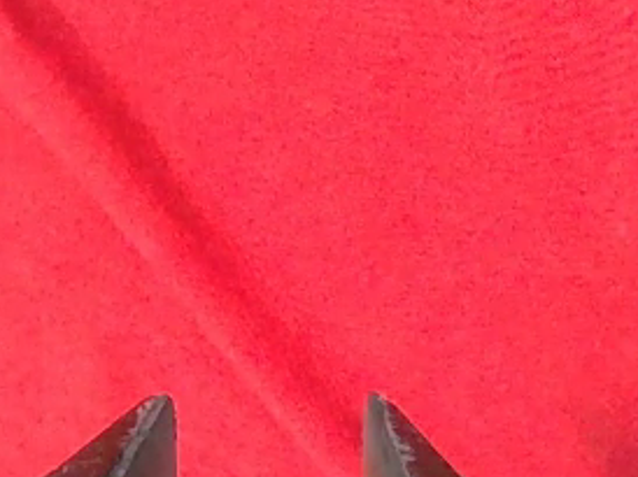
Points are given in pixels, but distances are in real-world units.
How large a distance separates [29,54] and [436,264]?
0.12 m

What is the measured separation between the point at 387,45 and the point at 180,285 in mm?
81

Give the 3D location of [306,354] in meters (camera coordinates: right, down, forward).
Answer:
(-0.003, 0.030, 0.237)

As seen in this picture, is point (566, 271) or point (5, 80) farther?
point (5, 80)

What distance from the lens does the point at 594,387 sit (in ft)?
0.72

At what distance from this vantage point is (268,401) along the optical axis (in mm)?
242

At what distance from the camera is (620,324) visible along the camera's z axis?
214mm

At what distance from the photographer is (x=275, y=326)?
0.24 m

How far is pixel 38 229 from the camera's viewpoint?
0.25 meters

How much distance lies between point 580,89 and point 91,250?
131 mm

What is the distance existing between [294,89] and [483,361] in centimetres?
8.0

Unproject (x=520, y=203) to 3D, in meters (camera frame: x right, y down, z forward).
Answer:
(0.046, -0.008, 0.214)

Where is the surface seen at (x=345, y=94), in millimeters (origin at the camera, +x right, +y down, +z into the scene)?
(6, -33, 218)

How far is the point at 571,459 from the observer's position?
0.23 meters

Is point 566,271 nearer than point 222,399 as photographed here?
Yes

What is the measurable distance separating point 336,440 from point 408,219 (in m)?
0.06

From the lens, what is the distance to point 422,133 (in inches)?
8.51

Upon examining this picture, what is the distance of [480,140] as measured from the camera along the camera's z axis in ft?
0.70

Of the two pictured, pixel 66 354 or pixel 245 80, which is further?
pixel 66 354

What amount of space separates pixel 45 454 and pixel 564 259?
0.529ft

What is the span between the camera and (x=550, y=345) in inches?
8.64
